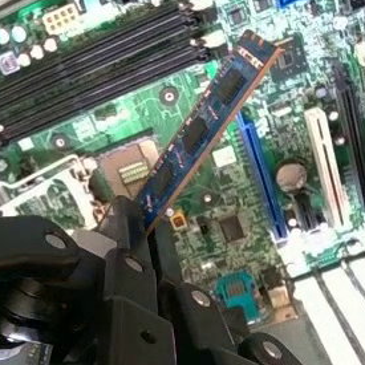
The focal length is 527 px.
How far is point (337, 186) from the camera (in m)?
0.339
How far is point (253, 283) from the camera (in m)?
0.384
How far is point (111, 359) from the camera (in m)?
0.082
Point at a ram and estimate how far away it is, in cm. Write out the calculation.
Pixel: (208, 129)
Opposite edges: (143, 218), (263, 39)
Span in the image = √((263 - 143)² + (218 - 39)²) = 216 px
Real span ≈ 5.7 cm
Depth = focal length · real span / span in the image = 527 · 5.7 / 216 = 13.9 cm
